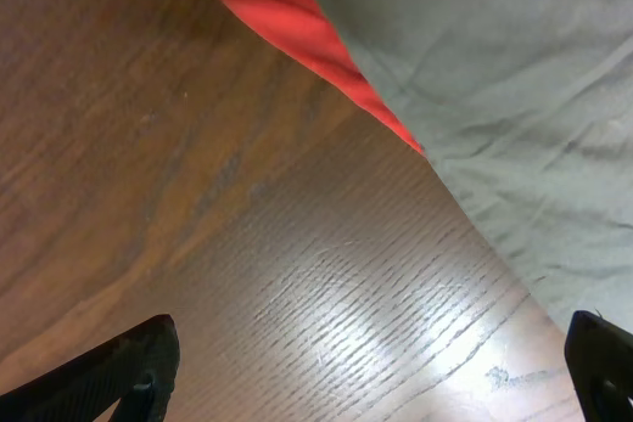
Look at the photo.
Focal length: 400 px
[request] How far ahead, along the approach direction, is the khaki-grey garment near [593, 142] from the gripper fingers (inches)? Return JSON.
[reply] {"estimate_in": 4.9}
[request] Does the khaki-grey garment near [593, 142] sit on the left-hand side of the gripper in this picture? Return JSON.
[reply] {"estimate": false}
